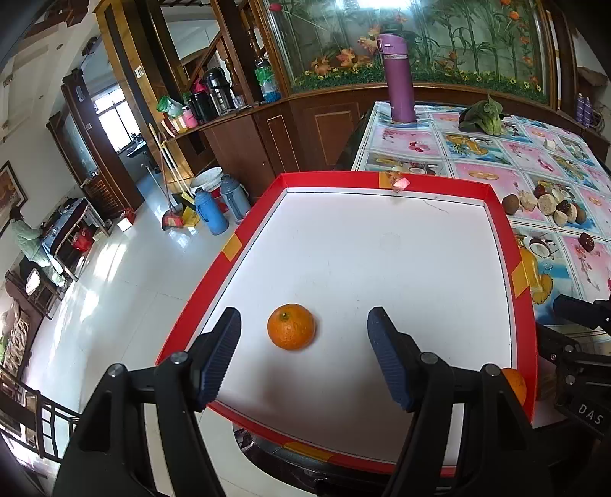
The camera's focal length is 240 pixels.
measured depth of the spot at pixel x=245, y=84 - 117 centimeters
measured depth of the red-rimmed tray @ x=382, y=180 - 24 centimeters
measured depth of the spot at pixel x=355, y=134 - 46 centimeters
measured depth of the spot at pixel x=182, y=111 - 129 centimeters
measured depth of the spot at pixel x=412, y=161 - 32 centimeters
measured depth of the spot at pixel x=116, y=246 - 214 centimeters
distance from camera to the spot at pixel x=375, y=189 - 26 centimeters
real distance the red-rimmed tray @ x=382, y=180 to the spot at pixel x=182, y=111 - 168 centimeters
